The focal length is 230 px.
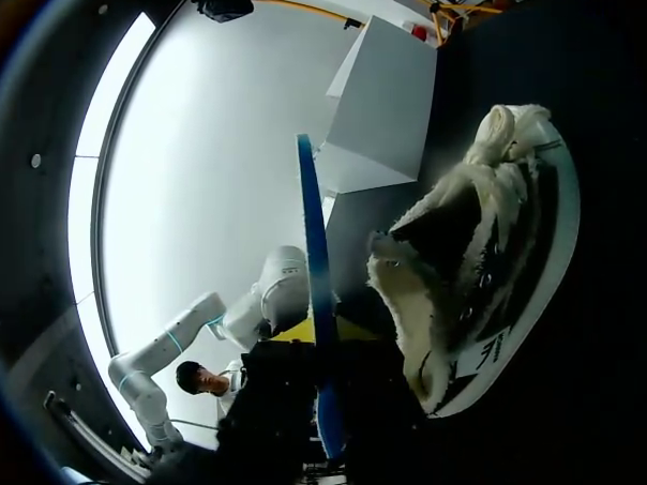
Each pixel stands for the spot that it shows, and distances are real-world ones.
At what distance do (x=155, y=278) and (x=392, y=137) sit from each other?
1872mm

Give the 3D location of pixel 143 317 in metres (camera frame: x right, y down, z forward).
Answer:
(-1.613, 0.677, 1.449)

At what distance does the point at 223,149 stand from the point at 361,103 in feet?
4.417

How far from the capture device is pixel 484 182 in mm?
87

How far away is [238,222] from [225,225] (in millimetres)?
95

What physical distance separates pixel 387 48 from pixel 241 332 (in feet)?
1.767

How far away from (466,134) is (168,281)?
1890mm

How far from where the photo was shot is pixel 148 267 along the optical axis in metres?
1.383

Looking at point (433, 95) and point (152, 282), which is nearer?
point (433, 95)

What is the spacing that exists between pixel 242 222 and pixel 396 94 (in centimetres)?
135.8

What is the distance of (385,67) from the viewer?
253 mm

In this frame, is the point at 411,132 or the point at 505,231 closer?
the point at 505,231

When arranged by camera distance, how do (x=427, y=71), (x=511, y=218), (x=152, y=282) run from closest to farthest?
(x=511, y=218) → (x=427, y=71) → (x=152, y=282)

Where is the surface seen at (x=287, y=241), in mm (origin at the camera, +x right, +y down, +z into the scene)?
(-247, -7, 1542)

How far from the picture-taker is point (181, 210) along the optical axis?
4.419 feet

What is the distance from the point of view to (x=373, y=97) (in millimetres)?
257

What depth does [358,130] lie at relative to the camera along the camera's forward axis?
261 millimetres

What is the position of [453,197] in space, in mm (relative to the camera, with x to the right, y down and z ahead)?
(73, -25, 110)

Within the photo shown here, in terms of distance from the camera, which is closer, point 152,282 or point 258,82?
point 258,82

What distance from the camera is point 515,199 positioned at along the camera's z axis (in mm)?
81

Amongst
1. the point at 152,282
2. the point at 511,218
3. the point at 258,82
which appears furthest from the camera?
the point at 152,282

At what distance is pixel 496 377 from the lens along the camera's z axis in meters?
0.102

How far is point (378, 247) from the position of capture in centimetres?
10.4
